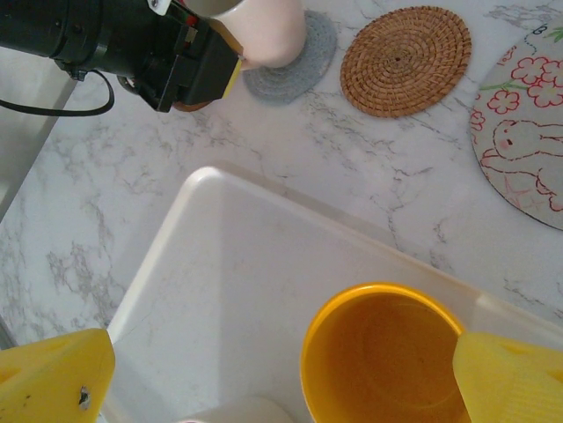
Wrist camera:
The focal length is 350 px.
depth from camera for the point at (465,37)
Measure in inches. Close to 10.9 in.
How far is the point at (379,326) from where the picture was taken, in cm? 24.3 cm from the camera.
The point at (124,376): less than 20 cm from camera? no
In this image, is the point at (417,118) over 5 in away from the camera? yes
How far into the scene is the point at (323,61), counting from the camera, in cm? 33.5 cm or so.
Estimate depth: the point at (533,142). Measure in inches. 9.3 in or so.
